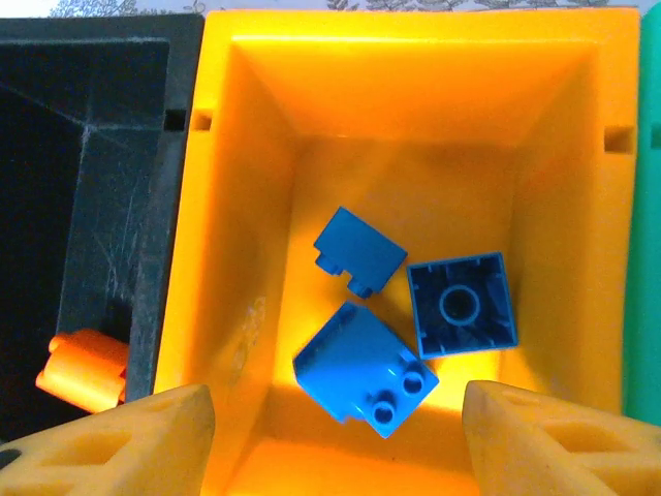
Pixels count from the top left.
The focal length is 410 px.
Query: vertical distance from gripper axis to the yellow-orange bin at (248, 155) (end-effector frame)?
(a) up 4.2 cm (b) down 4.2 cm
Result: a
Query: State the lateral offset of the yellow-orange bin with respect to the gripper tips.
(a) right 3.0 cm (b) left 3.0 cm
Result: b
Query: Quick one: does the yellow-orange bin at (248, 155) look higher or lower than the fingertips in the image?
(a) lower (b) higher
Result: b
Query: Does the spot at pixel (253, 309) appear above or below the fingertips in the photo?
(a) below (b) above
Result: b
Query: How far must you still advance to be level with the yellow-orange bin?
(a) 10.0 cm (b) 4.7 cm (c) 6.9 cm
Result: c
